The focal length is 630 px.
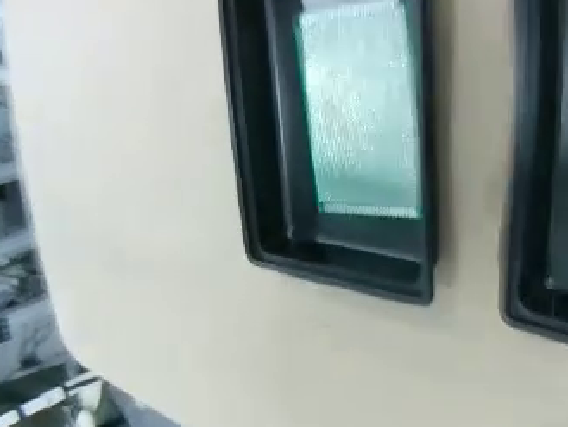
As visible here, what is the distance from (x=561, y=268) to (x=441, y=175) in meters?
0.079

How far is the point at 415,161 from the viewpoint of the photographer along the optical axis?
328mm

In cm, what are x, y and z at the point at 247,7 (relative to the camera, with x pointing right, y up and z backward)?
(-2.3, 12.2, -35.9)

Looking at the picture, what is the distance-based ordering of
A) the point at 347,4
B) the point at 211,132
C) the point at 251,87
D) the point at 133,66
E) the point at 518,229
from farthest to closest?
the point at 133,66
the point at 211,132
the point at 251,87
the point at 347,4
the point at 518,229

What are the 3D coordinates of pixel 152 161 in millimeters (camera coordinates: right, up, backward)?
(-107, 44, -505)

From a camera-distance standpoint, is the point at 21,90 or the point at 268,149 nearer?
the point at 268,149

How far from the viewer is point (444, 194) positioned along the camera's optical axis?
0.320 m

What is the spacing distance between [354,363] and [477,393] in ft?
0.301

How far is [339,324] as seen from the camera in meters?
0.402

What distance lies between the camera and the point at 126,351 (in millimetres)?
635

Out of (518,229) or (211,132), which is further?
(211,132)

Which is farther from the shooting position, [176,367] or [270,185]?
[176,367]

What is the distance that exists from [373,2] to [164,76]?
19.9 centimetres

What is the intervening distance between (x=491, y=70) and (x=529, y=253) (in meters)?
0.089

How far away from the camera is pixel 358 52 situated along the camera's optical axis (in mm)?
336

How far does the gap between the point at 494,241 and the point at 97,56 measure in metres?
0.381

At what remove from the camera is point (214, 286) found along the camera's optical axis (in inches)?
19.21

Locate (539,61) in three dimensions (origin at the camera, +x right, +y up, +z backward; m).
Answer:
(0.104, 0.066, -0.242)

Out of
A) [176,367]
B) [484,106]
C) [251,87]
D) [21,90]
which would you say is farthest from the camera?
[21,90]

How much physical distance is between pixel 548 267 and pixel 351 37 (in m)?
0.161

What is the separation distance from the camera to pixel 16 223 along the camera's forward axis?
254.1cm

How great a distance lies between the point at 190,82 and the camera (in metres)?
0.443

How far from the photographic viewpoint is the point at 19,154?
0.703 m
